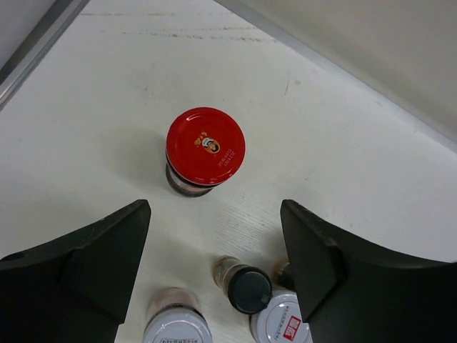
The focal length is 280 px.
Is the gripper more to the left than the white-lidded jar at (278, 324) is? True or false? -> True.
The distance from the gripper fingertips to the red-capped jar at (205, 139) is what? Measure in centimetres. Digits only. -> 9.0
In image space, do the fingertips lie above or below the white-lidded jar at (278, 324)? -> Above.
